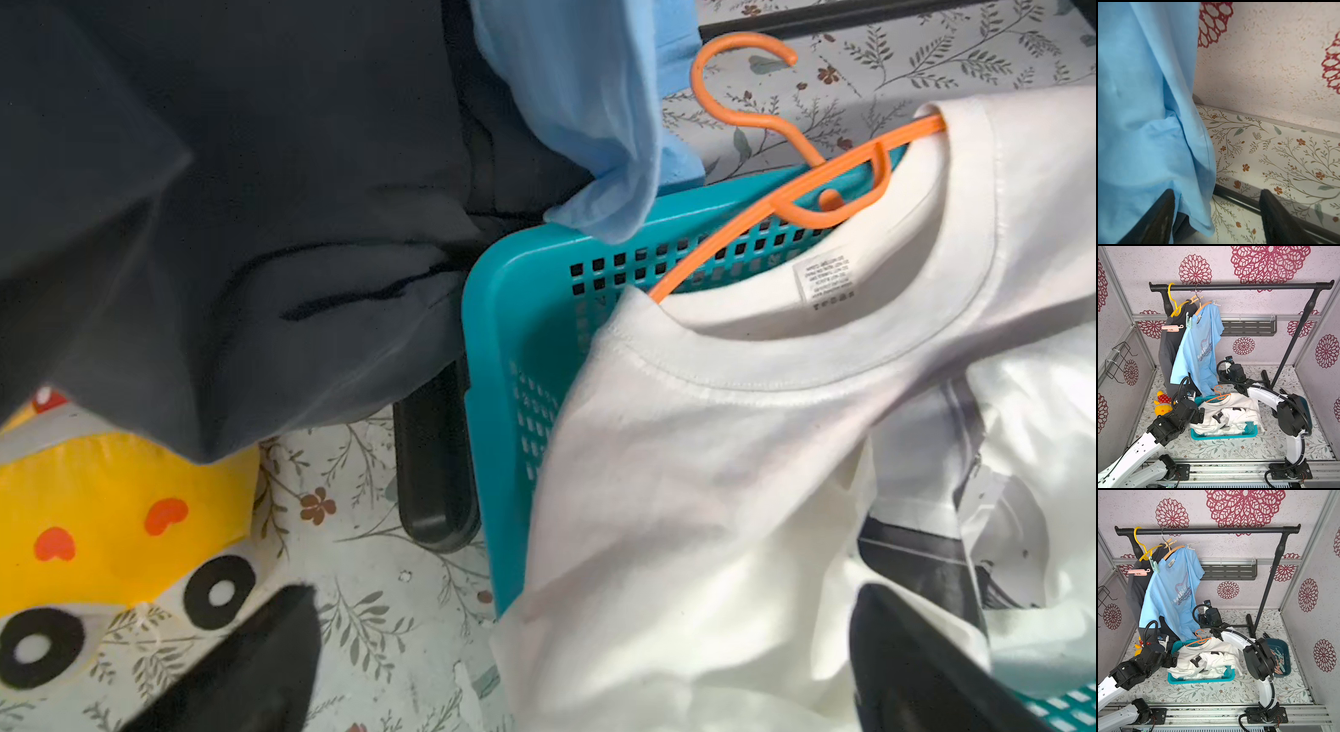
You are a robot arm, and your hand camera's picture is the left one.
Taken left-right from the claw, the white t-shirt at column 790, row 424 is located 2.7 inches right.
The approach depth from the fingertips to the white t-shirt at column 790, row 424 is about 3.9 inches.
